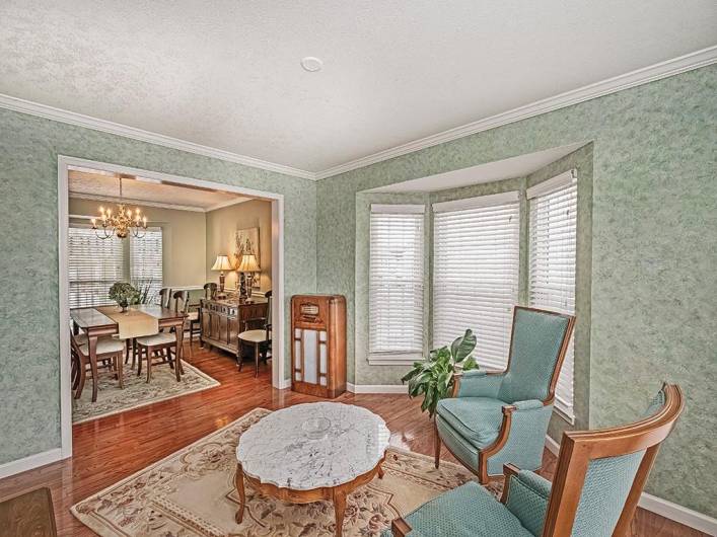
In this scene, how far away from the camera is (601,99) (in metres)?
2.28

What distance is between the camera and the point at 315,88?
2314 mm

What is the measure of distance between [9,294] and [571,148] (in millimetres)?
4170

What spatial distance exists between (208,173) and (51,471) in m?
2.75

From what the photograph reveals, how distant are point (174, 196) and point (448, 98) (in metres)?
5.32

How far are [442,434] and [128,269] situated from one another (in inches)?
255

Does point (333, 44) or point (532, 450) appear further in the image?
point (532, 450)

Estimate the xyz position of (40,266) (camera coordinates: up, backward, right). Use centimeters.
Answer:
(1, -260, -239)

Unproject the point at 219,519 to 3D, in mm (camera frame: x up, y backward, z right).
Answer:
(-1455, -2010, -805)

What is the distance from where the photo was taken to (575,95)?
2363mm

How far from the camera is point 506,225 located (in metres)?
3.43

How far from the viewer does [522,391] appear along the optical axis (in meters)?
2.48

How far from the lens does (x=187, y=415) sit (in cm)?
342

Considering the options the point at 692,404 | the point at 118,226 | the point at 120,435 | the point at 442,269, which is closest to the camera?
the point at 692,404

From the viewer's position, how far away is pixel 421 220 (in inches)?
157

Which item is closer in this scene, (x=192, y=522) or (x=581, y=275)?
(x=192, y=522)

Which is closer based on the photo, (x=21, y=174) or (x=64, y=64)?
(x=64, y=64)

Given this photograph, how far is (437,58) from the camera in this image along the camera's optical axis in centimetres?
198

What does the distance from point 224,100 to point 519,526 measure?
2.95m

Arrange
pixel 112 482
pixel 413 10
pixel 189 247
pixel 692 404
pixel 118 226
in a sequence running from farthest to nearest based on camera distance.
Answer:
1. pixel 189 247
2. pixel 118 226
3. pixel 112 482
4. pixel 692 404
5. pixel 413 10

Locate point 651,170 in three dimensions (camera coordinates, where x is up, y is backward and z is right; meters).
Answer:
(0.59, -2.08, 1.76)

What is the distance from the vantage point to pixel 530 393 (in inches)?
95.5

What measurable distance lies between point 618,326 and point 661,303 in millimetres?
268
